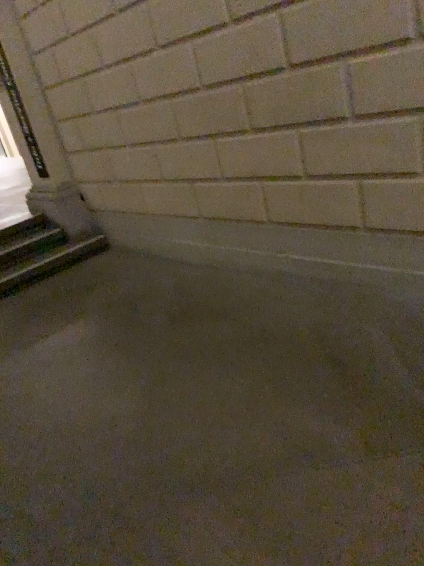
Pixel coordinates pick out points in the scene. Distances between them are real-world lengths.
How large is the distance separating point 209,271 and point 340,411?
1702mm

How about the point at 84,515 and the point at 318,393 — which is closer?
the point at 84,515

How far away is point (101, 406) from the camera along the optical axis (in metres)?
2.18

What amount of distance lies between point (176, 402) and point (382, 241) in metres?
1.30

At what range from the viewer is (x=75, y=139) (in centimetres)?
412

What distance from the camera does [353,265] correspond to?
8.52 feet

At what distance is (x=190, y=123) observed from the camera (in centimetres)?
302

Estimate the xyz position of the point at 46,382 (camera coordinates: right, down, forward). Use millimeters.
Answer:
(-878, 563, 2500)

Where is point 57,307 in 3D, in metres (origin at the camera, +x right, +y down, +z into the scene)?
(-1.12, 0.22, 3.41)

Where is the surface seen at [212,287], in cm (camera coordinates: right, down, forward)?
(1, 7, 309)

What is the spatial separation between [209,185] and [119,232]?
1.42 metres

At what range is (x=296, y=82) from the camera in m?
2.33

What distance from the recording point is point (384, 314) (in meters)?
2.34

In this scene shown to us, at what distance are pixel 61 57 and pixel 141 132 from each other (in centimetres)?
100

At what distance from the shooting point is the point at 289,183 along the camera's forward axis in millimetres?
2666

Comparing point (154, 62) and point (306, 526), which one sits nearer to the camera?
point (306, 526)

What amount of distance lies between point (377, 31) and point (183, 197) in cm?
177

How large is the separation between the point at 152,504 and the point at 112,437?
434 millimetres

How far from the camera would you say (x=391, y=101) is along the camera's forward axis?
80.6 inches

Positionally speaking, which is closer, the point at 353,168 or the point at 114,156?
the point at 353,168

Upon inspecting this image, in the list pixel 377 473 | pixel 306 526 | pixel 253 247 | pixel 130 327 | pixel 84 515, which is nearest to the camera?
pixel 306 526

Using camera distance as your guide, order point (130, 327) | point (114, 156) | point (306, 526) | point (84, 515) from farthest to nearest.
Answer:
point (114, 156) → point (130, 327) → point (84, 515) → point (306, 526)

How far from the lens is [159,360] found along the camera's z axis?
95.9 inches
